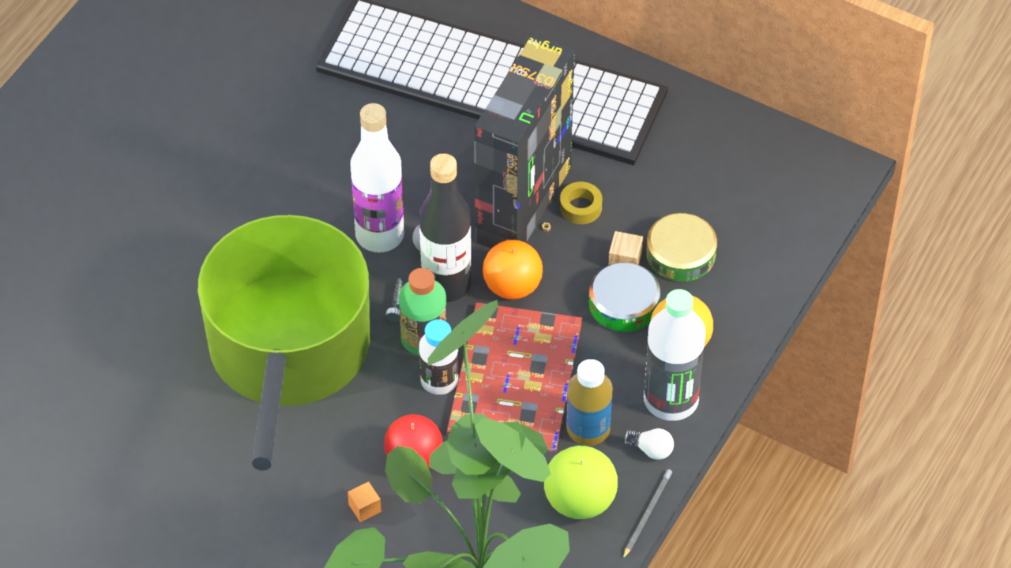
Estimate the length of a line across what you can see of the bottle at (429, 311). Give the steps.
Real size: about 5.4 cm
Endpoints: (400, 311), (445, 311)
Apparent size = 445 - 400 = 45 px
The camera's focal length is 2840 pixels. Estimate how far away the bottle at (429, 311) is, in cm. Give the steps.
Distance from the camera = focal length * real size / apparent size = 2840 * 5.4 / 45 = 340.8 cm
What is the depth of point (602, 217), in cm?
352.3
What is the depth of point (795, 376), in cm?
404.4
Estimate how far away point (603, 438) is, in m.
3.321
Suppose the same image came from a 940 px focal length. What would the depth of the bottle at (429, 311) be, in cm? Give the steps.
Distance from the camera = focal length * real size / apparent size = 940 * 5.4 / 45 = 112.8 cm
